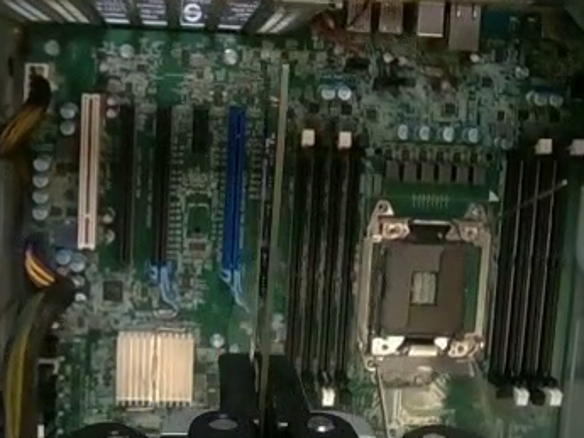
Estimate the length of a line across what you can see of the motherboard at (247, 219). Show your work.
Real size ≈ 31.3 cm
Edge pixels: (26, 210), (565, 234)
Size in pixels = sqrt((565 - 26)^2 + (234 - 210)^2) = 540 px
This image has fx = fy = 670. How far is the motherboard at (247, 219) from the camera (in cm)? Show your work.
Distance = focal length * real size / size in pixels = 670 * 31.3 / 540 = 38.8 cm
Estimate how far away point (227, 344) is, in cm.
39.1
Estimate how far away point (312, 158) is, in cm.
38.0
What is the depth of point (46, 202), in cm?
37.7
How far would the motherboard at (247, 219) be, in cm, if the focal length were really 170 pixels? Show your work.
Distance = focal length * real size / size in pixels = 170 * 31.3 / 540 = 9.9 cm
